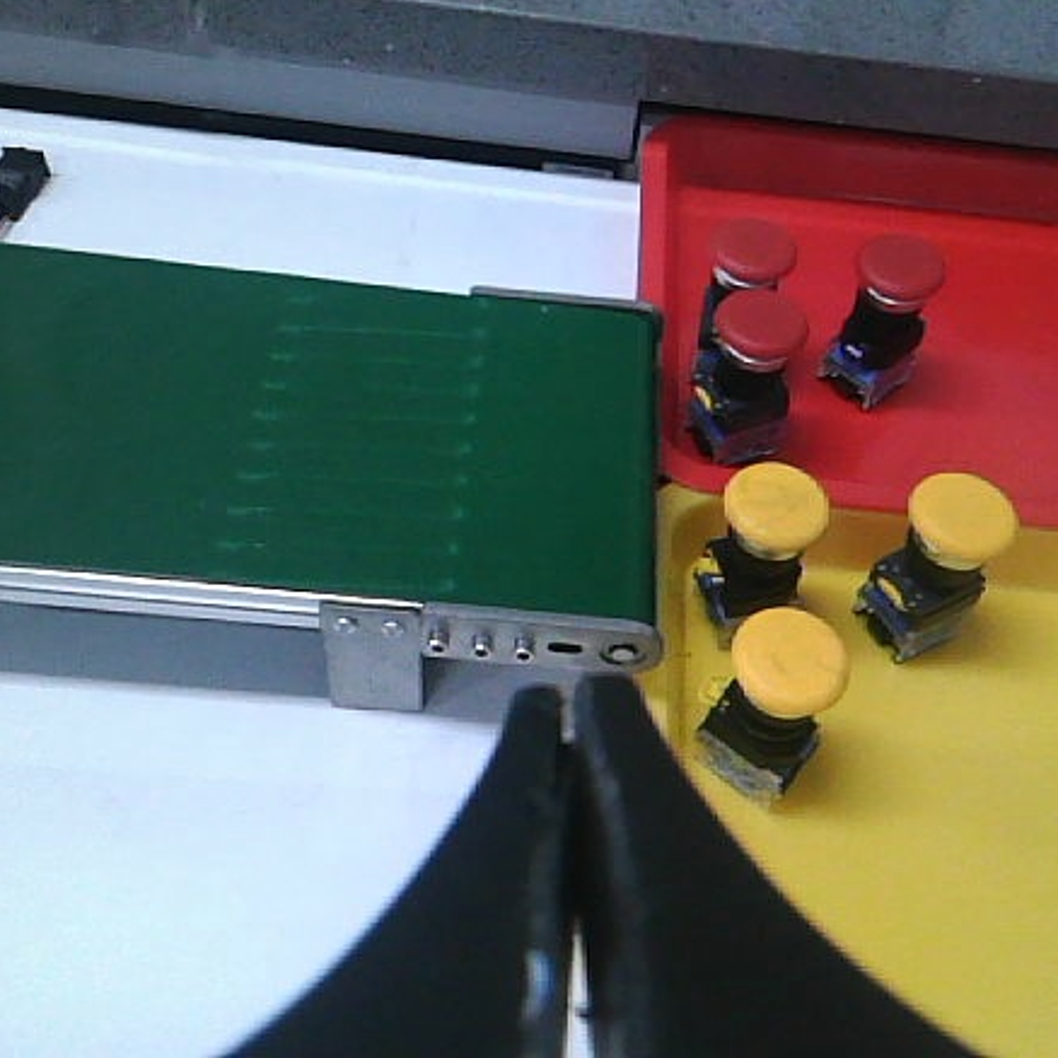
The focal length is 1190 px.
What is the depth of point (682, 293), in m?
0.59
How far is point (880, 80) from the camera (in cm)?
58.4
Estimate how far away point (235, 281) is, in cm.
47.5
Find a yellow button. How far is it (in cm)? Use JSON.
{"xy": [786, 653], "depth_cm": 38.3}
